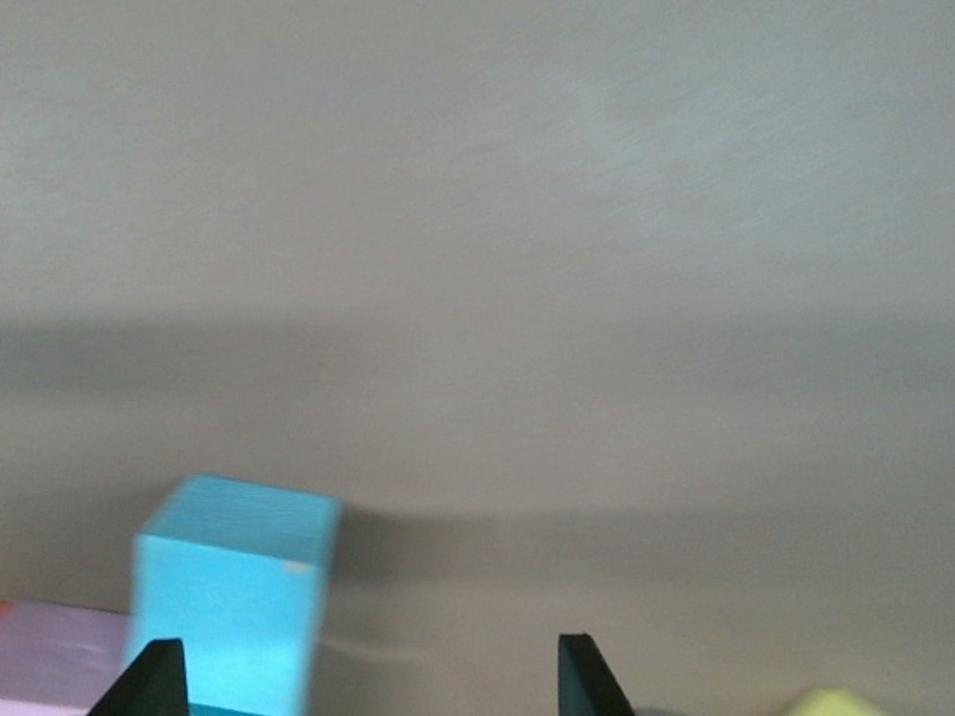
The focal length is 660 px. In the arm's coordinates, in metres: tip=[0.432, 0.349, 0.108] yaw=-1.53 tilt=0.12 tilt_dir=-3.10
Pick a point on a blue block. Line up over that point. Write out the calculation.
Blue block: at (235, 553)
Where the gripper would land: (388, 490)
Offset right in the image ~ -0.047 m
Offset up in the image ~ 0.004 m
Image right, in the arm's axes = (cos(yaw), sin(yaw)) = (cos(-1.53), sin(-1.53)) = (0.041, -0.999)
Image up, in the arm's axes = (-sin(yaw), cos(yaw)) = (0.999, 0.041)
Move = offset right * image right + offset up * image up = -0.047 * (0.041, -0.999) + 0.004 * (0.999, 0.041) = (0.002, 0.047) m
Target = tip + move = (0.432, 0.349) + (0.002, 0.047) = (0.434, 0.396) m
Distance to move = sqrt(0.002**2 + 0.047**2) = 0.047 m
Lined up before moving (within 0.02 m)? 0.047 >= 0.02, so no
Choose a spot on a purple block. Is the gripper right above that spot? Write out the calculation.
Purple block: at (48, 659)
Where the gripper would land: (388, 490)
Offset right in the image ~ -0.129 m
Offset up in the image ~ -0.053 m
Image right, in the arm's axes = (cos(yaw), sin(yaw)) = (cos(-1.53), sin(-1.53)) = (0.041, -0.999)
Image up, in the arm's axes = (-sin(yaw), cos(yaw)) = (0.999, 0.041)
Move = offset right * image right + offset up * image up = -0.129 * (0.041, -0.999) + (-0.053) * (0.999, 0.041) = (-0.058, 0.127) m
Target = tip + move = (0.432, 0.349) + (-0.058, 0.127) = (0.374, 0.476) m
Distance to move = sqrt((-0.058)**2 + 0.127**2) = 0.140 m
Lined up (within 0.02 m)? 0.140 >= 0.02, so no
